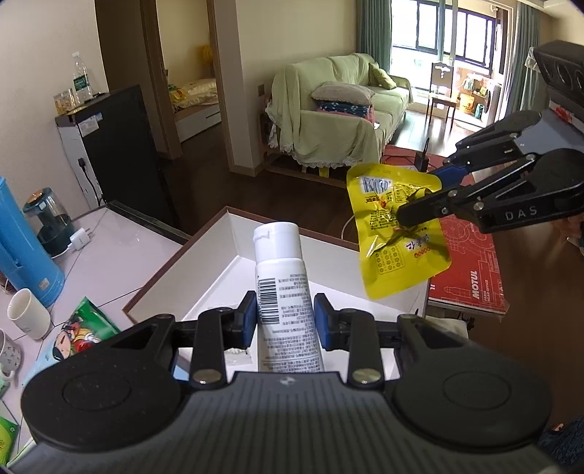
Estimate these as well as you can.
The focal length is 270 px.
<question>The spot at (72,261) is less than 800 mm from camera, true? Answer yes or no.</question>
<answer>Yes.</answer>
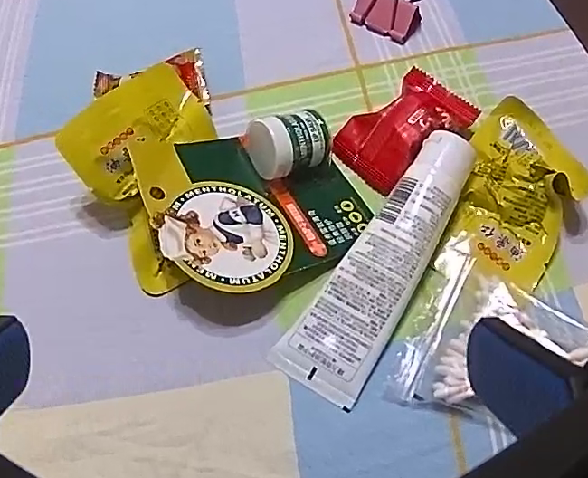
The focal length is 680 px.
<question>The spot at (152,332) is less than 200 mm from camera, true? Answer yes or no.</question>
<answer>No.</answer>
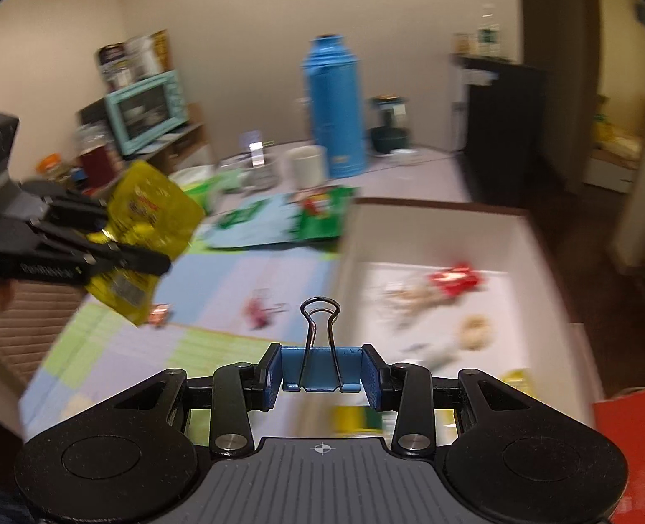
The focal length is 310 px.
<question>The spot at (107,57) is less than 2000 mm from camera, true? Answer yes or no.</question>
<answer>Yes.</answer>
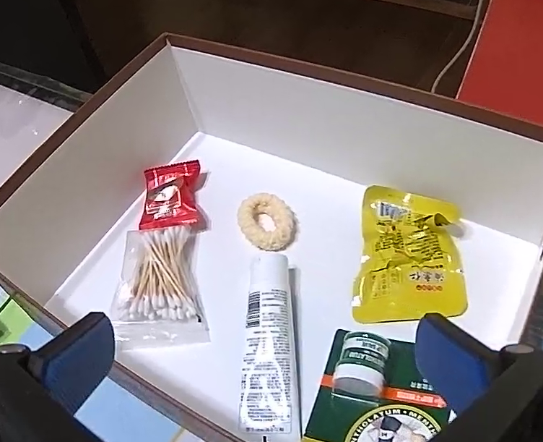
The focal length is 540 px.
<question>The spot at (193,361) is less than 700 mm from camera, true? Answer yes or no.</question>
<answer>Yes.</answer>
